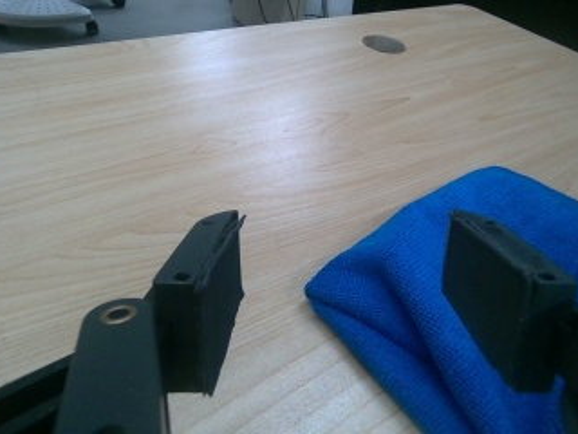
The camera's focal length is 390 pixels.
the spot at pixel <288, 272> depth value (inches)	7.9
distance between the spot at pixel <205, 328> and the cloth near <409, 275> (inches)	4.6
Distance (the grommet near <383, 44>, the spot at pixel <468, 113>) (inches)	5.7
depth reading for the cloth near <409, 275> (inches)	6.7
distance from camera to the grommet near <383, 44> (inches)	17.0
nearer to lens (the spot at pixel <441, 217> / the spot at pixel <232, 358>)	spot at pixel <232, 358>
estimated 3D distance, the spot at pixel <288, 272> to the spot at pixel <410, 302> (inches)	2.5
